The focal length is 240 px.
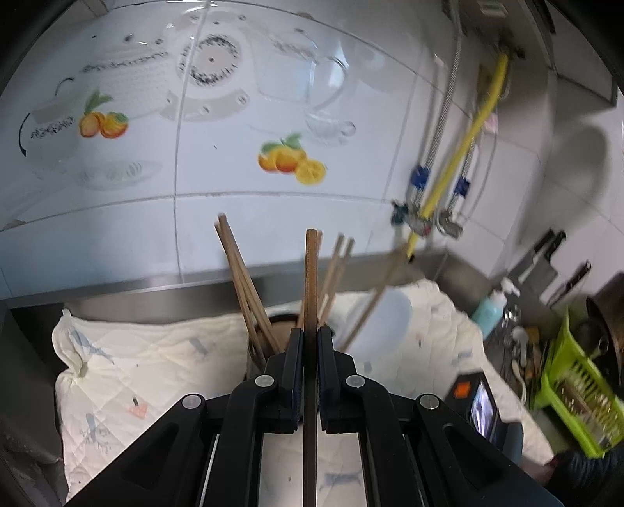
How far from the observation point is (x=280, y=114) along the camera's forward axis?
0.241 m

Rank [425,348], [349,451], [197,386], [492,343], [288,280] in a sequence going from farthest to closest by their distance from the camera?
[492,343], [425,348], [288,280], [197,386], [349,451]

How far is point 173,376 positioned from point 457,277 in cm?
67.9

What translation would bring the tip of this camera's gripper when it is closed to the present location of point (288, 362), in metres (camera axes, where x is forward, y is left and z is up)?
(-0.037, 0.009, -0.003)

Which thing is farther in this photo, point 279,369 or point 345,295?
point 345,295

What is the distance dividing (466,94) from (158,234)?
0.638m

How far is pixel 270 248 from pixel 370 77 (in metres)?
0.297

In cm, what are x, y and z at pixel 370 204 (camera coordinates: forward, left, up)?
(39.4, -10.0, 11.4)

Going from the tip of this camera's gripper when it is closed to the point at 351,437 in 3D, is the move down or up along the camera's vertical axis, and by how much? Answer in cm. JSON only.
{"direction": "down", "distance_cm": 18.4}

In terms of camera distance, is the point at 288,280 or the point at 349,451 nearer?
the point at 349,451

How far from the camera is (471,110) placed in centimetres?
37.3

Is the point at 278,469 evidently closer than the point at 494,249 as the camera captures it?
Yes

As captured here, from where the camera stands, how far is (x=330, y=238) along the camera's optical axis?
1.294 feet

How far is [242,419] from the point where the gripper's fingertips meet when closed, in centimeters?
7.4

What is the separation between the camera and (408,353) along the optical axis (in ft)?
1.322

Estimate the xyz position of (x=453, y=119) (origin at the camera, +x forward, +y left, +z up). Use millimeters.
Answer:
(366, -296, 317)

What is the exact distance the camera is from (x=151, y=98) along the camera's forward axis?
6.20 inches

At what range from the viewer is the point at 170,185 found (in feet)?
0.745

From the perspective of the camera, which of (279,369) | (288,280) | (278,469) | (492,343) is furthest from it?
(492,343)

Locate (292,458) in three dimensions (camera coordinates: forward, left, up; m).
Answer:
(0.223, 0.024, -0.225)

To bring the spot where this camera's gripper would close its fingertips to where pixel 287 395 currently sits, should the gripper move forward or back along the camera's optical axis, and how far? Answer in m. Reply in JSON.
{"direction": "back", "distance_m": 0.056}

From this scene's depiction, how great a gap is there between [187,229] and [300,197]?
0.158 m

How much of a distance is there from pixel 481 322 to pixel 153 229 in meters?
0.667

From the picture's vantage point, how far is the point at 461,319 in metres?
0.485

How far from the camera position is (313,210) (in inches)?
13.65

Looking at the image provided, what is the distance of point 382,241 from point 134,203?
427 millimetres

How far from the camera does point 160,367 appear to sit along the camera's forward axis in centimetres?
27.4
